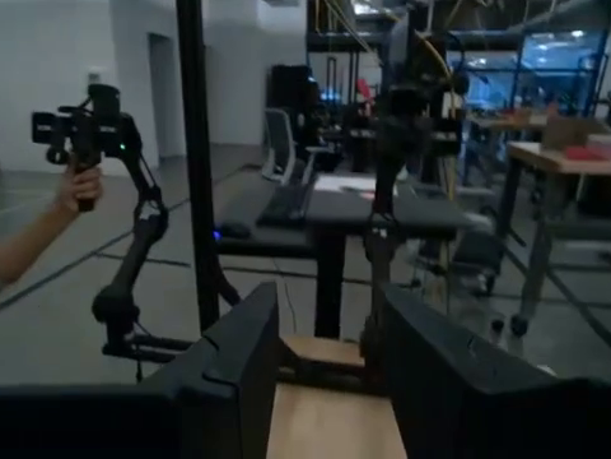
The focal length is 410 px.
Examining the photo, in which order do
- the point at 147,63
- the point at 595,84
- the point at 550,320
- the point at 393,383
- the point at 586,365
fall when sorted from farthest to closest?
the point at 147,63, the point at 595,84, the point at 550,320, the point at 586,365, the point at 393,383

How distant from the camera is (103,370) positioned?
1963 mm

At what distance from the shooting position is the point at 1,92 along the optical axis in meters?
4.626

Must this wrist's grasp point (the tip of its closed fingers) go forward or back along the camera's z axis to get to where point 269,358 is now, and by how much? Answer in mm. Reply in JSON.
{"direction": "back", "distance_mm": 27}

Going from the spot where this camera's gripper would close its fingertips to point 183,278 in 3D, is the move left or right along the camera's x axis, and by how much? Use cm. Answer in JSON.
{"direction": "left", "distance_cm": 86.1}

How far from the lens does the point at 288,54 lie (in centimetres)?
509.2

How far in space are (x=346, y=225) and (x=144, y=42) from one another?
200.64 inches

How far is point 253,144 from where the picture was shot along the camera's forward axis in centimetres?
542.0

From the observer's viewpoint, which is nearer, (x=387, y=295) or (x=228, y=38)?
(x=387, y=295)

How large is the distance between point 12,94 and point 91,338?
396.7 centimetres

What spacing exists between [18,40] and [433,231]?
536.3 cm

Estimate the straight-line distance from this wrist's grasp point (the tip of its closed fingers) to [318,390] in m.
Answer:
0.857

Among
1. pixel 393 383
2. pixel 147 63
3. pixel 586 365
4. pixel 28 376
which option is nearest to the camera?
pixel 393 383

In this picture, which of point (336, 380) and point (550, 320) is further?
point (550, 320)

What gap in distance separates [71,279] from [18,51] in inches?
130.62

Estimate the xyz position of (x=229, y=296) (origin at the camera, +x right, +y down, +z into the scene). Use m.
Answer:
(-0.161, 0.142, 0.867)

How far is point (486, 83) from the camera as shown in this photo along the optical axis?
4587 millimetres

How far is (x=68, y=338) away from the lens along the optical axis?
2.197 m

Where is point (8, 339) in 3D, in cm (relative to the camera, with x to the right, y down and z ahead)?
(-163.3, 60.5, 216.5)

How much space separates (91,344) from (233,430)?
8.078 feet

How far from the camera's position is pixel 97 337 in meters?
2.218

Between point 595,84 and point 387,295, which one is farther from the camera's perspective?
point 595,84

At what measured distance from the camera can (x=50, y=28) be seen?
14.649ft

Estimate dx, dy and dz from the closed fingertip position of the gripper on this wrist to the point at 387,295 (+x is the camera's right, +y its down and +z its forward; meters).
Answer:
(0.014, -0.003, -0.011)

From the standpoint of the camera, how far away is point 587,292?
282.7 cm

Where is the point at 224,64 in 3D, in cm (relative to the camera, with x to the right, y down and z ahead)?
(-102.3, -207.5, 514.5)
